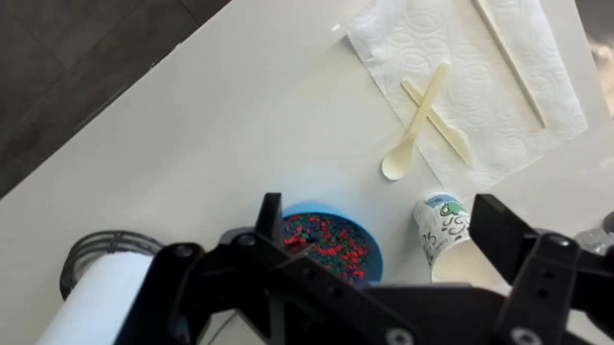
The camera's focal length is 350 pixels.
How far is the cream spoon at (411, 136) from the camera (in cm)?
40.6
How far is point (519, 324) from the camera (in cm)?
7.2
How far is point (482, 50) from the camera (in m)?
0.375
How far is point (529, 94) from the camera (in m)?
0.397
